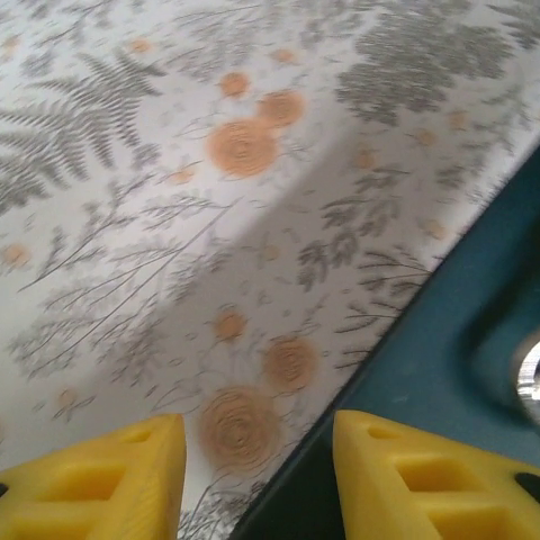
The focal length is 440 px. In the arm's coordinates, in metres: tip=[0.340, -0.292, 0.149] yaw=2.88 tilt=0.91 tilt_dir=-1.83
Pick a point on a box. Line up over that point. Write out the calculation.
Box: at (473, 338)
Spot straight below the gripper: (259, 461)
Gap right in the image ≈ 0.058 m
Gap up in the image ≈ 0.024 m
Image right, in the arm's axes = (cos(yaw), sin(yaw)) = (cos(2.88), sin(2.88)) = (-0.966, 0.259)
Image up, in the arm's axes = (-sin(yaw), cos(yaw)) = (-0.259, -0.966)
Move = gap right · image right + gap up · image up = 0.058 · (-0.966, 0.259) + 0.024 · (-0.259, -0.966) = (-0.062, -0.008) m
Goal = tip + move = (0.340, -0.292) + (-0.062, -0.008) = (0.278, -0.300) m
Distance to move = √((-0.062)² + (-0.008)²) = 0.063 m
Lined up already (within 0.02 m)? 0.063 ≥ 0.02, so no
